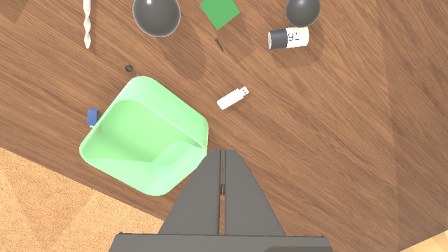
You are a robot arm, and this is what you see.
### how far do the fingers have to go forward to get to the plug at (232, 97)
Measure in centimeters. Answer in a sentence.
The approach-axis offset between the TCP and the plug at (232, 97) is 22.6 centimeters.

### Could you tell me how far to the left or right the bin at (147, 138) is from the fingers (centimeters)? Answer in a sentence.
Lining my fingers up with the bin takes a sideways move of 14.0 centimeters to the left.

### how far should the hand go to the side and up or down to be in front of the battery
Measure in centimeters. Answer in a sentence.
The horizontal and vertical correction to target the battery is 8.4 centimeters to the right and 3.2 centimeters up.

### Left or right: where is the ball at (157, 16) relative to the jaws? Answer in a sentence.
Relative to my fingers, the ball at (157, 16) is on my left.

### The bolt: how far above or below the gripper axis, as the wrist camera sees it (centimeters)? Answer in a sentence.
The up/down move of the end effector in its own frame that lines it up with the bolt is 1.9 centimeters up.

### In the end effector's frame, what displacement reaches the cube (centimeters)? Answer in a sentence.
The TCP reaches the cube after a tool-frame translation of 0.6 centimeters to the left, 6.5 centimeters up and 19.5 centimeters forward.

